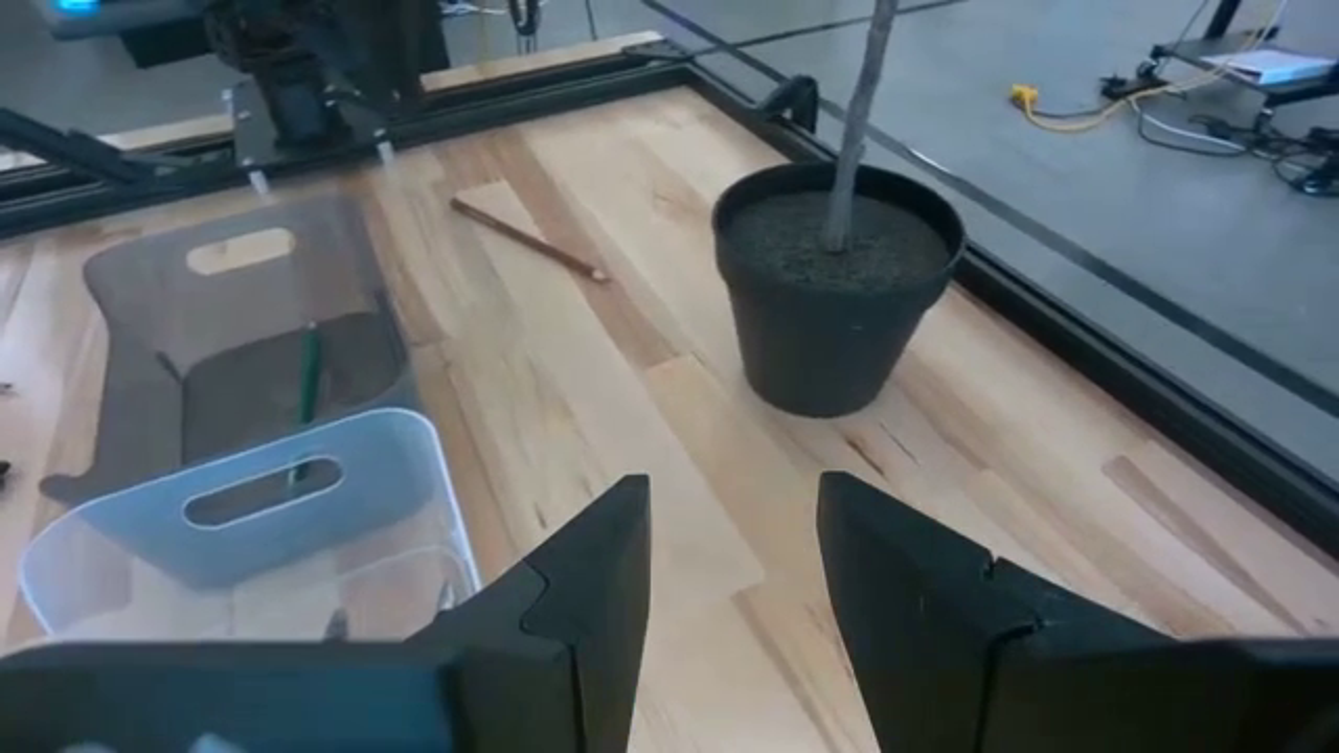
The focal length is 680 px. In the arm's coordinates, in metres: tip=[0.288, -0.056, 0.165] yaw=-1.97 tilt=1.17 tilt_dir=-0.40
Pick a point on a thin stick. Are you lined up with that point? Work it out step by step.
Thin stick: at (536, 243)
Going straight down, the gripper lands: below the picture
Offset right in the picture ≈ -0.111 m
Offset up in the picture ≈ 0.363 m
Picture right, in the arm's axes = (cos(yaw), sin(yaw)) = (cos(-1.97), sin(-1.97)) = (-0.389, -0.921)
Picture up, in the arm's axes = (-sin(yaw), cos(yaw)) = (0.921, -0.389)
Move = offset right * picture right + offset up * picture up = -0.111 * (-0.389, -0.921) + 0.363 * (0.921, -0.389) = (0.378, -0.039) m
Goal = tip + move = (0.288, -0.056) + (0.378, -0.039) = (0.666, -0.095) m
Length of the move = sqrt(0.378^2 + (-0.039)^2) = 0.380 m
Lined up (within 0.02 m)? 0.380 >= 0.02, so no
